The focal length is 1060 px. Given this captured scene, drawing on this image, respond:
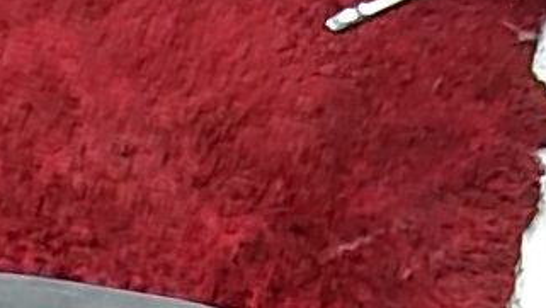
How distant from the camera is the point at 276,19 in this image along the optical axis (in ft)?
2.664

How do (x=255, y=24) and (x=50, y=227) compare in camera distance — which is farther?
(x=255, y=24)

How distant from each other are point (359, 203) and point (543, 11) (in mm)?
266

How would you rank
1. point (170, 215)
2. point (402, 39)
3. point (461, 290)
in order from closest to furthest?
point (461, 290)
point (170, 215)
point (402, 39)

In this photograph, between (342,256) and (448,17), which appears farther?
(448,17)

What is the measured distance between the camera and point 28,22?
81.5 centimetres

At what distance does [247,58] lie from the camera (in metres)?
0.781

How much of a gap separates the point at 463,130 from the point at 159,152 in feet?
0.662

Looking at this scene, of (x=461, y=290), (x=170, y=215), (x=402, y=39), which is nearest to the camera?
(x=461, y=290)

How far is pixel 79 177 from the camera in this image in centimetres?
69.4

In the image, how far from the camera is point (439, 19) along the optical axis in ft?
2.609

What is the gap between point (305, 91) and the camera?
2.468 ft

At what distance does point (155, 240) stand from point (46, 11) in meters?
0.255

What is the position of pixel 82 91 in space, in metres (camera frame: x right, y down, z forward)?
(-0.136, -0.045, 0.763)

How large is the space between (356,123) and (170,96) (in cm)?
13.4

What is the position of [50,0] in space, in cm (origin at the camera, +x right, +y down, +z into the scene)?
(-17.5, -12.0, 83.3)

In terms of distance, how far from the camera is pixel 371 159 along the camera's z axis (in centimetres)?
68.7

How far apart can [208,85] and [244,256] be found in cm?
16.3

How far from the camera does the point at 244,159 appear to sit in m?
0.704

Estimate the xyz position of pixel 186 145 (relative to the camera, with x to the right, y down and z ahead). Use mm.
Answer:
(-57, -6, 706)

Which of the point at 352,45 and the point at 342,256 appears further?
the point at 352,45

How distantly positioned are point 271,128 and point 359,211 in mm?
107

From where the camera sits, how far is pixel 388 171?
0.676m
